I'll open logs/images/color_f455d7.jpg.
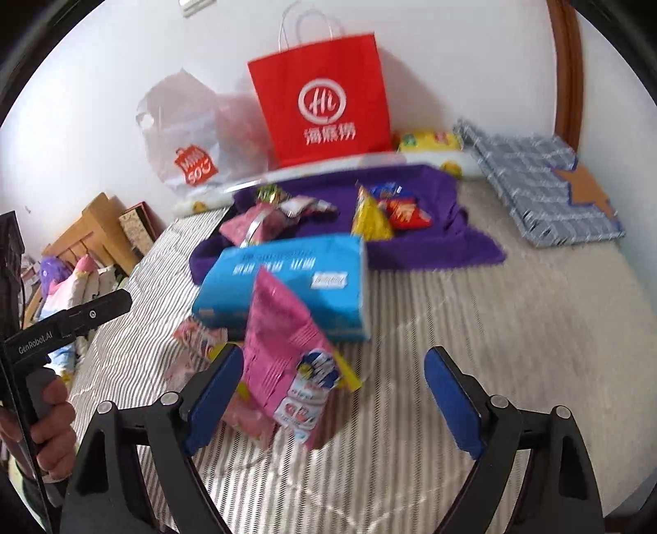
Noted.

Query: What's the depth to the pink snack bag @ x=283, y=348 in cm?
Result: 14.5 cm.
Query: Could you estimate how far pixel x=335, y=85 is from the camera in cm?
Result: 33.4 cm.
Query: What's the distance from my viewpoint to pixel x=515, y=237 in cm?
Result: 26.4 cm.
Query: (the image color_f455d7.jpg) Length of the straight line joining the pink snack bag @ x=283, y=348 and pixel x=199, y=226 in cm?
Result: 41.7 cm.
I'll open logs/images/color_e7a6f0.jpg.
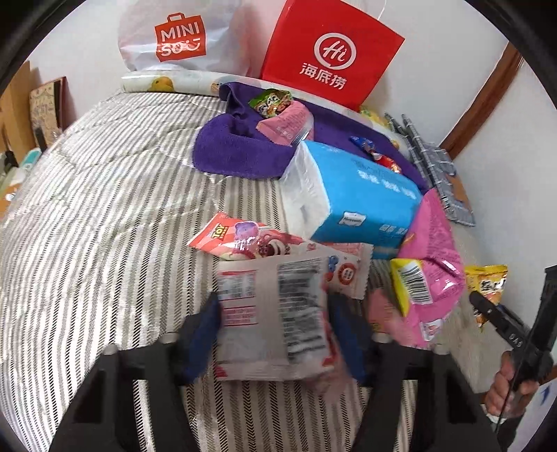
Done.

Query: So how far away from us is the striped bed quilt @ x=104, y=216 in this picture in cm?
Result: 12.7 cm.
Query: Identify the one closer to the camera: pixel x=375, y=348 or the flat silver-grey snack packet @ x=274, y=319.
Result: Pixel x=375, y=348.
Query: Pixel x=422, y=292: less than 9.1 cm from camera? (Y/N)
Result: N.
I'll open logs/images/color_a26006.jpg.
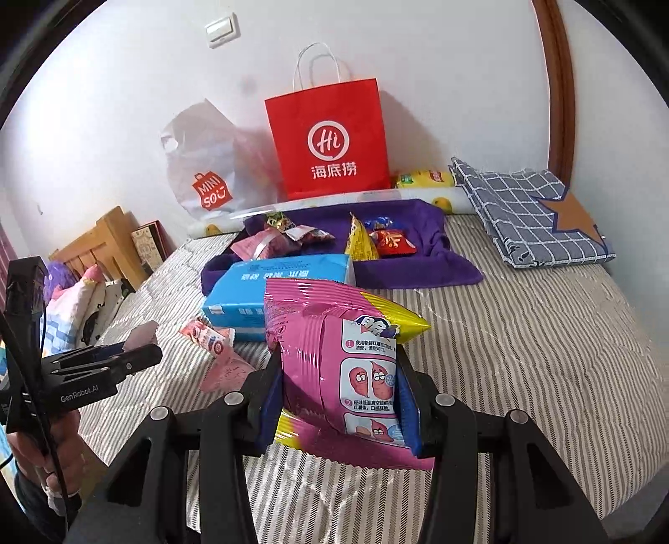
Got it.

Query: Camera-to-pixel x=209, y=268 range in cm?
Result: 35.4 cm.
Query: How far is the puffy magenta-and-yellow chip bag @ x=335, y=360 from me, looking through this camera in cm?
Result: 10.0 cm.
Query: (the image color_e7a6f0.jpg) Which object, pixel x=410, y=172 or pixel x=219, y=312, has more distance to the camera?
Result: Pixel x=410, y=172.
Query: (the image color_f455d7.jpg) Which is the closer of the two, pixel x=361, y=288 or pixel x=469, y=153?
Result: Pixel x=361, y=288.
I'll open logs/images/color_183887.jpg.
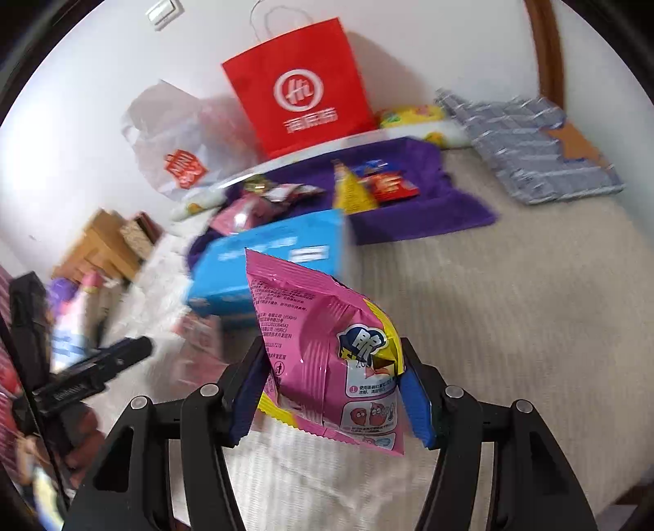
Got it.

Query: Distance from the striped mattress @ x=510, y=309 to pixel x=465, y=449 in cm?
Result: 16.0 cm.
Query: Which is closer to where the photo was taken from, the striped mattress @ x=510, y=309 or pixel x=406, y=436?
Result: Pixel x=406, y=436.
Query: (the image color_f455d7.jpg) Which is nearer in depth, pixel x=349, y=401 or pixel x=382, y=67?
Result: Pixel x=349, y=401.
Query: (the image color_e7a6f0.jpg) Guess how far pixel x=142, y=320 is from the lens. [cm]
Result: 10.1 cm.
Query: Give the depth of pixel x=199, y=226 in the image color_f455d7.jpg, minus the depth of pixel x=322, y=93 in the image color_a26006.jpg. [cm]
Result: 6.6 cm.
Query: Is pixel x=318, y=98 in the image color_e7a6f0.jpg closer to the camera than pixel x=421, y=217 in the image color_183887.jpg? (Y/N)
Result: N.
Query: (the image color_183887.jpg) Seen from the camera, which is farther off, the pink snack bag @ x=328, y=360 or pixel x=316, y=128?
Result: Pixel x=316, y=128.
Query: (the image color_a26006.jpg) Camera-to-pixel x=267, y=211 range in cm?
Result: 49.4 cm.
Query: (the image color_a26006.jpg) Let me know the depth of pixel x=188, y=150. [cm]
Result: 41.3 cm.
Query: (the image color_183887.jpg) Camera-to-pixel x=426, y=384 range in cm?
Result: 7.8 cm.
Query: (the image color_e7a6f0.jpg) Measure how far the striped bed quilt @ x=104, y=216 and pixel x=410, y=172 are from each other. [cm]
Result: 43.2 cm.
